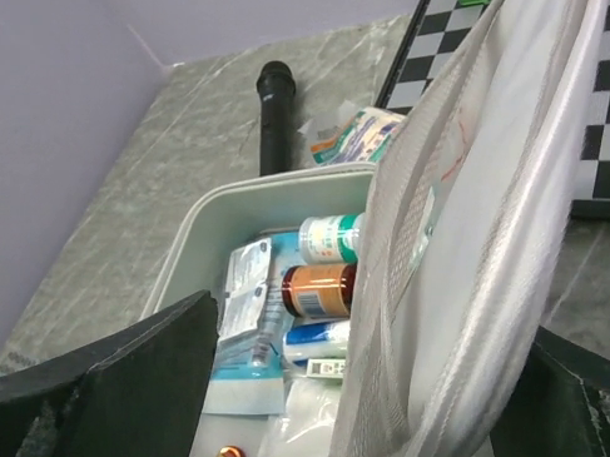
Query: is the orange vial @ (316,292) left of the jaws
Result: Yes
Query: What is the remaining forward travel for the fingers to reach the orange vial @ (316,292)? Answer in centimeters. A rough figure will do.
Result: 14 centimeters
